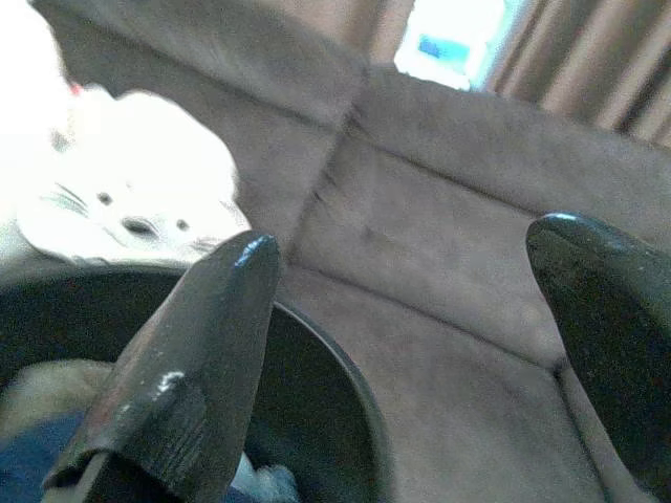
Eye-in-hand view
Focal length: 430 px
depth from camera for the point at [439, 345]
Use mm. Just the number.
846
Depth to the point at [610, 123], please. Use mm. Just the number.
1046
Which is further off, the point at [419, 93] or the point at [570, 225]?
point at [419, 93]
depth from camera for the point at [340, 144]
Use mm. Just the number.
954
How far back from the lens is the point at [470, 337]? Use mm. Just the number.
914
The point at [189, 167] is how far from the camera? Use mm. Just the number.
678
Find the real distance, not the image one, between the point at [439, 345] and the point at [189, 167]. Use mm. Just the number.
576
